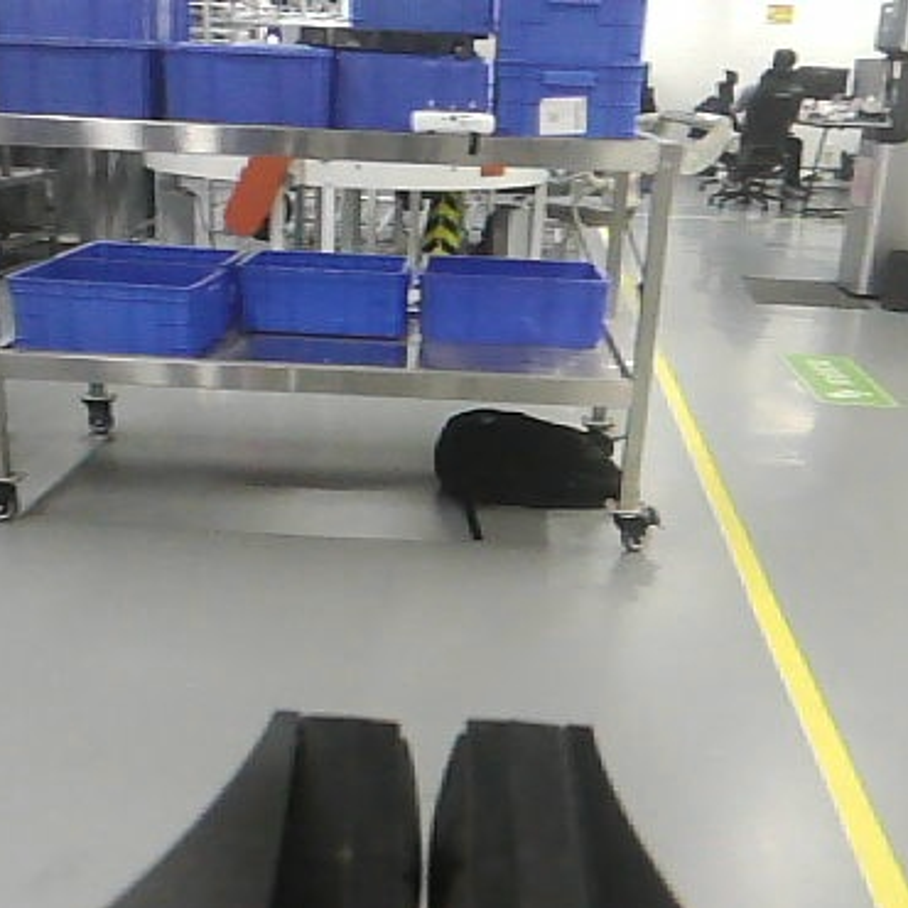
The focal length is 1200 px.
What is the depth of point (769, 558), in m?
2.668
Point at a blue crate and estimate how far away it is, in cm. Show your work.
Pixel: (479, 300)
Edges: (422, 297), (606, 307)
Size in pixels = sqrt((606 - 422)^2 + (307 - 297)^2) = 184 px
True size: about 43.7 cm
Depth = focal length * true size / size in pixels = 1200 * 43.7 / 184 = 285.0 cm
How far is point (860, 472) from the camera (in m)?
3.271
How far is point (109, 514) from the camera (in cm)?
279.8
